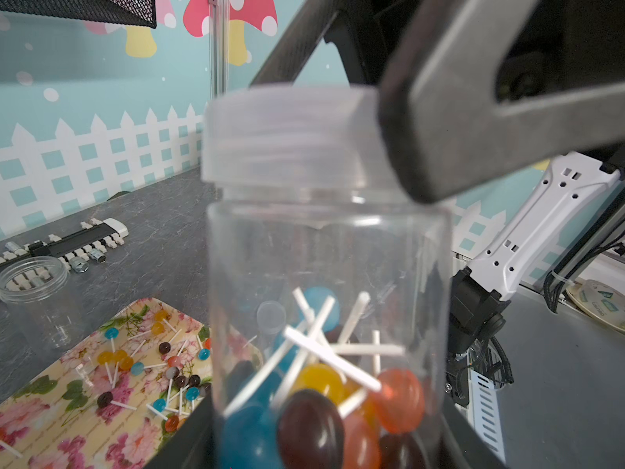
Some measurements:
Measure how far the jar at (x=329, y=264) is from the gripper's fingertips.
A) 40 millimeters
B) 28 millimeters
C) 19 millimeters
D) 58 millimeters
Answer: D) 58 millimeters
